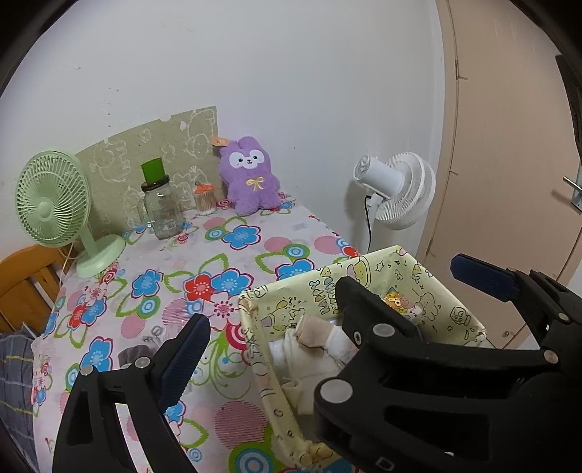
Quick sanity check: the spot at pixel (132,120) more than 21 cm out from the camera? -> yes
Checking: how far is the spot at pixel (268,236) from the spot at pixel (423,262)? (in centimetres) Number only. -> 117.6
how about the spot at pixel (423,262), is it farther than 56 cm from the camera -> yes
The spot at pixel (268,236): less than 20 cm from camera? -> no
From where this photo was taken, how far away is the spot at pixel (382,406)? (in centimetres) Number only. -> 4.2
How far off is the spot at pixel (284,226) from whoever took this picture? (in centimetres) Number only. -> 48.4
